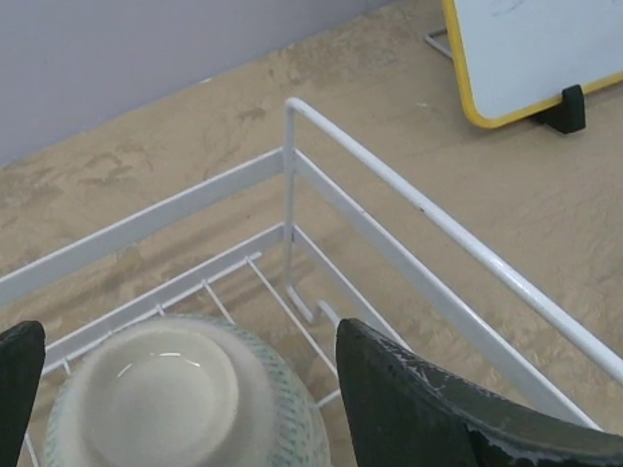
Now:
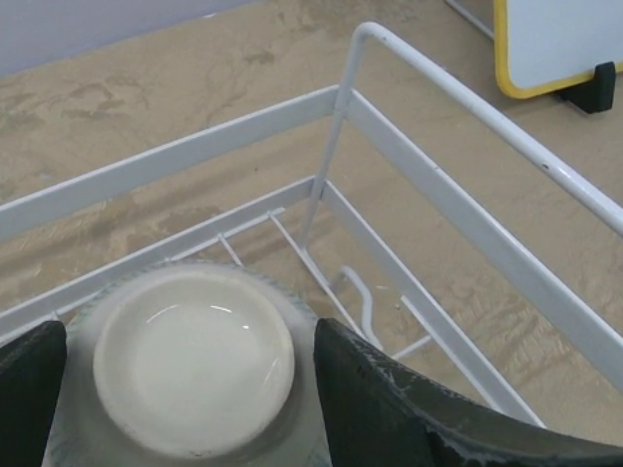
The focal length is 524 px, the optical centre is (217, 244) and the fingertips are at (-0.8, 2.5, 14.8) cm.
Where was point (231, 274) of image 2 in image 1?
[193, 326]
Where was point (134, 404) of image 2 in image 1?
[107, 438]
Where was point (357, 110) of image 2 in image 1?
[302, 167]
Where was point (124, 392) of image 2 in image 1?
[100, 430]
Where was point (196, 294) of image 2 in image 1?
[161, 347]
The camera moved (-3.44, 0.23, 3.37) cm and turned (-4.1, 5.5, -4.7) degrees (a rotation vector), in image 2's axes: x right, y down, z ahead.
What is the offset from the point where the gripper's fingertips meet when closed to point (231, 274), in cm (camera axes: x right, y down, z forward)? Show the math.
Same point in image 1: (193, 326)
Lens distortion: small
With the camera's turn undone = (193, 326) rotated by (4.1, -5.5, 4.7) degrees = (138, 284)
Parallax in x = 138 - 231 = -93 px
Pixels from centre = 138 - 217 = -79 px
Depth = (focal length × move right - pixels from centre × move ahead) / parallax = (524 × (-3.44) - (-79) × 3.37) / (-93) = (-1802.56 - (-266.23)) / (-93) = -1536.33 / (-93) = 16.5 cm
Right of the camera = (x - centre x) × depth / focal length = (231 - 217) × 16.5 / 524 = 0.4 cm
Down from the camera = (y - centre y) × depth / focal length = (274 - 244) × 16.5 / 524 = 0.9 cm
Offset = (right, down, depth) - fingertips = (0.4, 0.9, 16.5) - (-0.8, 2.5, 14.8) = (1.2, -1.6, 1.7) cm
Would closing now pinch that exact spot? no
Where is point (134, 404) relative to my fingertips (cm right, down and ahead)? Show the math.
Same point in image 1: (107, 438)
Lens distortion: small
With the camera's turn undone = (107, 438) rotated by (4.1, -5.5, 4.7) degrees = (42, 389)
Parallax in x = 42 - 134 = -92 px
Pixels from centre = 42 - 217 = -175 px
Depth = (focal length × move right - pixels from centre × move ahead) / parallax = (524 × (-3.44) - (-175) × 3.37) / (-92) = (-1802.56 - (-589.75)) / (-92) = -1212.81 / (-92) = 13.2 cm
Right of the camera = (x - centre x) × depth / focal length = (134 - 217) × 13.2 / 524 = -2.1 cm
Down from the camera = (y - centre y) × depth / focal length = (404 - 244) × 13.2 / 524 = 4.0 cm
Offset = (right, down, depth) - fingertips = (-2.1, 4.0, 13.2) - (-0.8, 2.5, 14.8) = (-1.3, 1.5, -1.6) cm
Would closing now pinch that exact spot? yes
